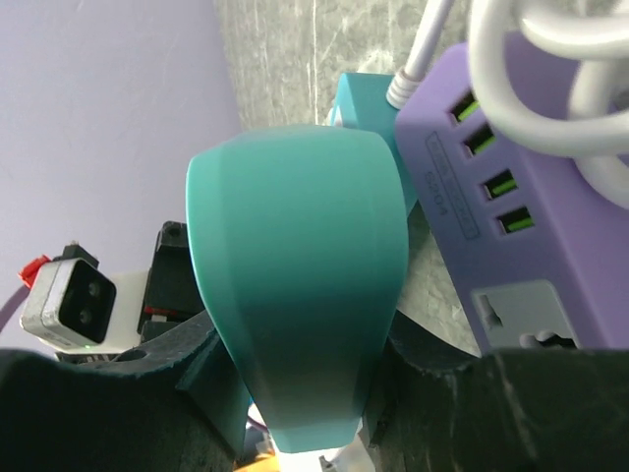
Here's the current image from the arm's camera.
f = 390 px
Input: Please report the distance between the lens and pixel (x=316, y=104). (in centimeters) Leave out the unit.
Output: 28.0
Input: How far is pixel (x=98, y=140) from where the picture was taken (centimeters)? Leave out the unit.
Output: 60.3
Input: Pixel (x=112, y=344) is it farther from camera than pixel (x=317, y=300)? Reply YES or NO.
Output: YES
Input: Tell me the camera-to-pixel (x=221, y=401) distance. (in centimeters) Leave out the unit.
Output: 8.3
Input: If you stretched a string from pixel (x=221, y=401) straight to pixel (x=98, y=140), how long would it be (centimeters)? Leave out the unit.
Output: 64.3
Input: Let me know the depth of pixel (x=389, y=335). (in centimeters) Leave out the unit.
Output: 8.7
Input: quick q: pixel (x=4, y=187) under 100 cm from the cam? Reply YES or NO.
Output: YES
